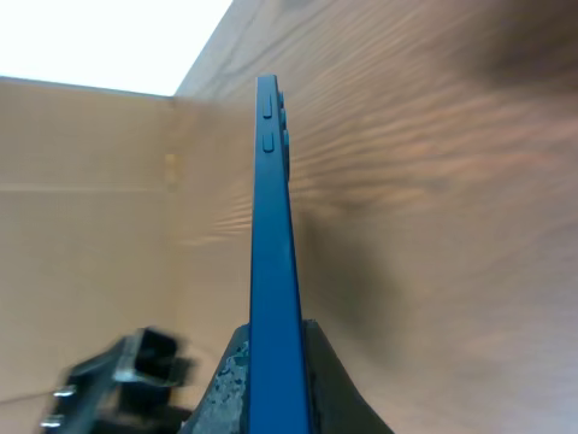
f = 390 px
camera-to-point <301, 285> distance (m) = 0.42
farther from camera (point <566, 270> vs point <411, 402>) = point <411, 402>
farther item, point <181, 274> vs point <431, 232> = point <181, 274>
